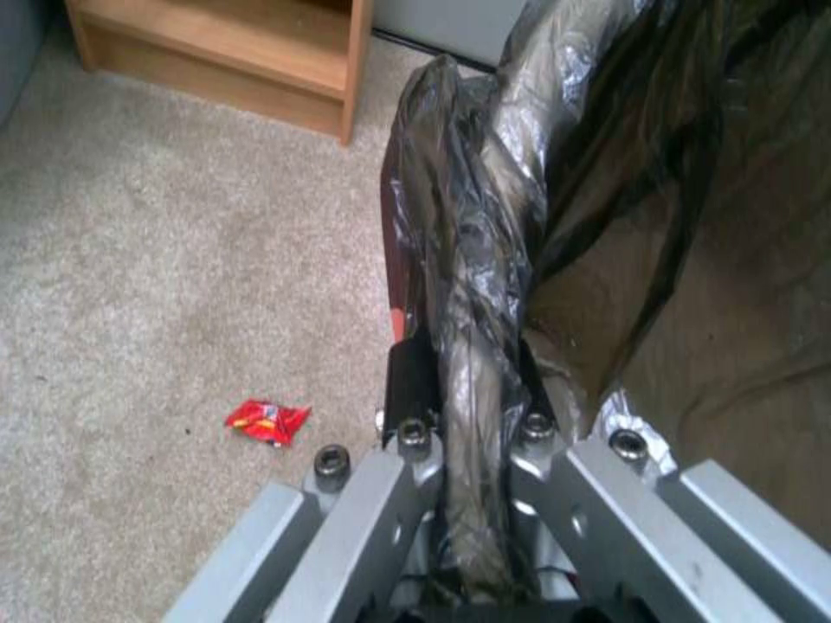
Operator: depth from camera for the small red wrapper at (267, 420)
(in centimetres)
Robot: 43 centimetres or so.
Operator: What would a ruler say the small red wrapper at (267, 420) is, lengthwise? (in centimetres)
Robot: close to 7 centimetres
